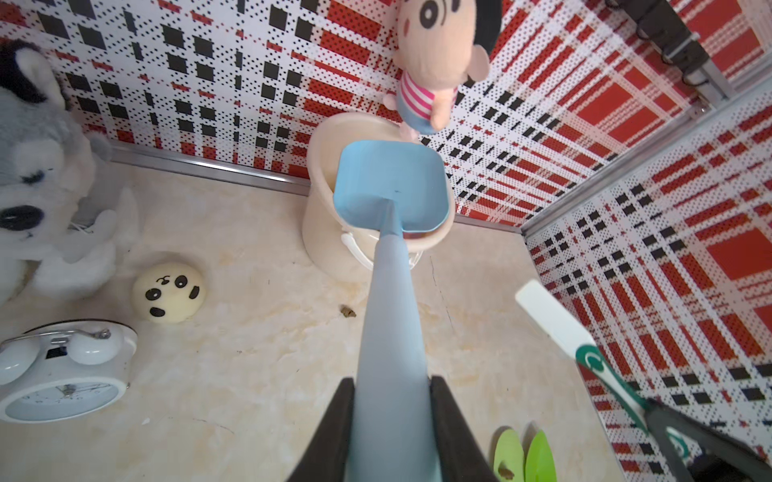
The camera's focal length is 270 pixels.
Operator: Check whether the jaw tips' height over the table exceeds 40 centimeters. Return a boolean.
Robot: false
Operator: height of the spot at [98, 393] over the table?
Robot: approx. 4.3 centimeters
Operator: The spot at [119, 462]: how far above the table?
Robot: approx. 0.0 centimeters
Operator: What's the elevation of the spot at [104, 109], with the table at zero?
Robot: approx. 2.8 centimeters
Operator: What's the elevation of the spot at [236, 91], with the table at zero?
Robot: approx. 11.6 centimeters
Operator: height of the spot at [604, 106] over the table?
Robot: approx. 33.3 centimeters
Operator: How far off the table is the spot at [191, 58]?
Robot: approx. 14.6 centimeters
